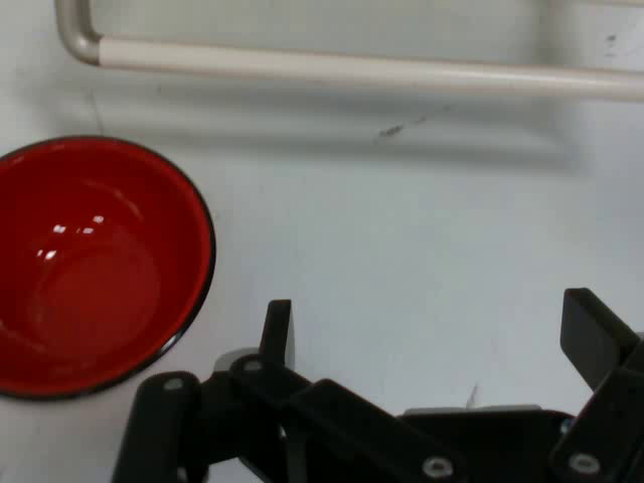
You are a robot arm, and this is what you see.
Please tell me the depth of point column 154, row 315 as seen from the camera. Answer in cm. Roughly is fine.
It's roughly 33 centimeters from the lens.

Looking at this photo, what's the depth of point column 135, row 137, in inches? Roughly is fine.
I'd say 15 inches.

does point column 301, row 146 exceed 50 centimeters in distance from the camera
no

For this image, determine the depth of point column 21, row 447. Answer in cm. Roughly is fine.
The depth is 31 centimeters.

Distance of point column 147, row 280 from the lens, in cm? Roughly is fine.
About 34 centimeters.

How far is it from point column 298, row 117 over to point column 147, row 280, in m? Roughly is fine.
About 0.14 meters apart.

